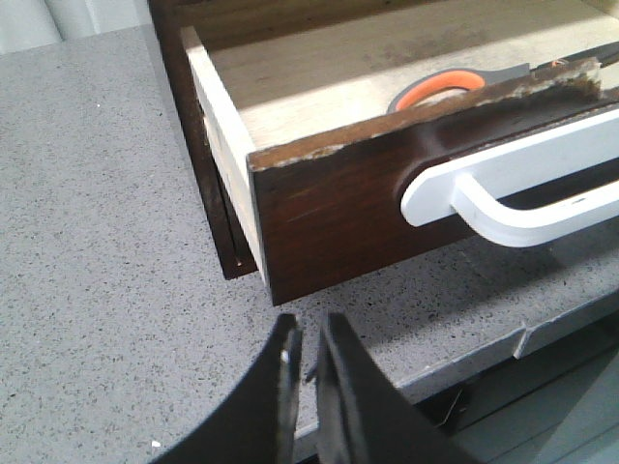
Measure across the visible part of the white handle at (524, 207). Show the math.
Physical size ≈ 4.1 cm
Endpoints: (505, 144), (536, 244)
Size in pixels = √((536 - 505)² + (244 - 144)²) = 105 px
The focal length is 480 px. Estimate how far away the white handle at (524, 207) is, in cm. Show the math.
Distance = focal length × physical size / size in pixels = 480 × 4.1 / 105 = 18.7 cm
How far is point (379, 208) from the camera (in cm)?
18.8
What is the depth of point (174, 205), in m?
0.416
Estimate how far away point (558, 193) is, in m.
0.217
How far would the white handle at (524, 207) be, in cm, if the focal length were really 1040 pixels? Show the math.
Distance = focal length × physical size / size in pixels = 1040 × 4.1 / 105 = 40.6 cm
